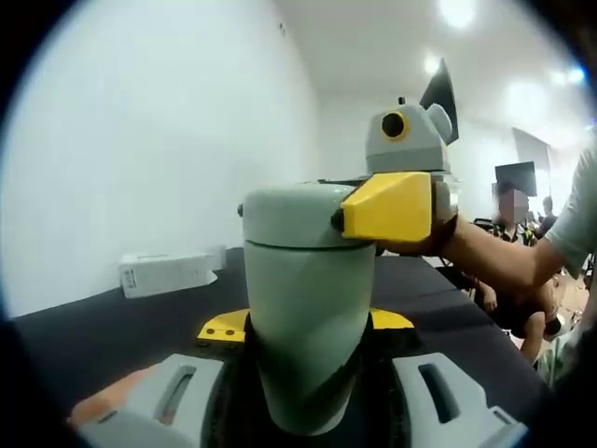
Compared with the cup at pixel (309,309), the spot at (334,135) is farther from the lens by 87.0 inches.
Compared with the spot at (201,349), the spot at (134,236) is farther from the lens by 10.1 inches.
Compared with the spot at (154,238), the spot at (350,125) is farther from the lens by 72.4 inches.
Checking the spot at (159,139) against the spot at (255,274), the farther from the camera turns out to be the spot at (159,139).
Taking depth into account, the spot at (159,139) and the cup at pixel (309,309) are 20.6 inches apart.
Going straight from the spot at (255,274) to the spot at (201,349) covers 1.7 inches.
